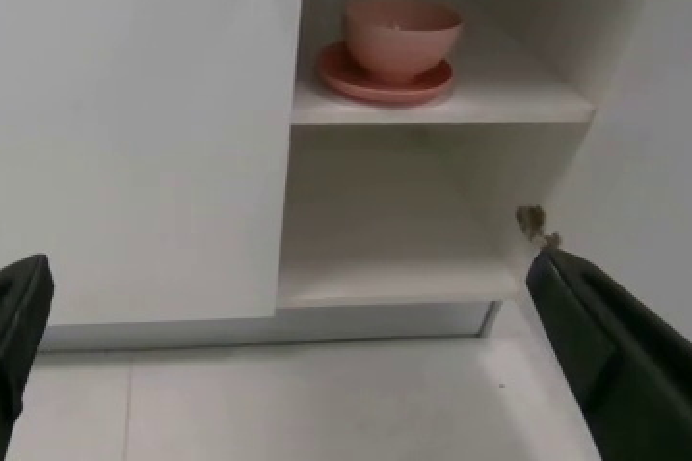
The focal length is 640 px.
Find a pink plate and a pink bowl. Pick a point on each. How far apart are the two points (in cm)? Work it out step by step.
Pink plate: pixel (340, 72), depth ≈ 77.0 cm
Pink bowl: pixel (392, 43), depth ≈ 73.2 cm
Difference across the image ≈ 5.8 cm
Depth difference = 77.0 - 73.2 = 3.8 cm
Distance = √(difference across the image² + depth difference²) = √(5.8² + 3.8²) = 6.9 cm
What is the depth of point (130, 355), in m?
0.968
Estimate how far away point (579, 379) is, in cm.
11.0
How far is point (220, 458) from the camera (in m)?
0.852
